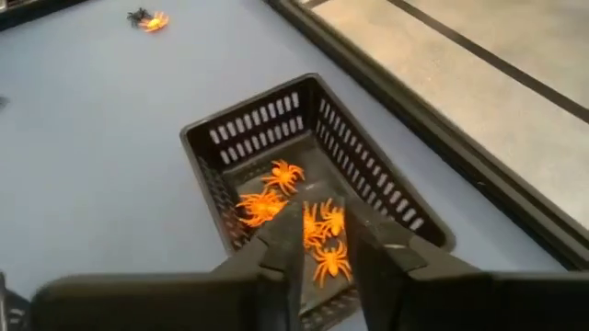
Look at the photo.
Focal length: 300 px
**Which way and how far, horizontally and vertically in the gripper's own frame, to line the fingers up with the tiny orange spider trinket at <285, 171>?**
Left 1.7 centimeters, then down 3.6 centimeters

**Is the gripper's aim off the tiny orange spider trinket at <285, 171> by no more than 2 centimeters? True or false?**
False

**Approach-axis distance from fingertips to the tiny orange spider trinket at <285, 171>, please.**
12.8 centimeters

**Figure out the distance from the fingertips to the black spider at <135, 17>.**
39.0 centimeters

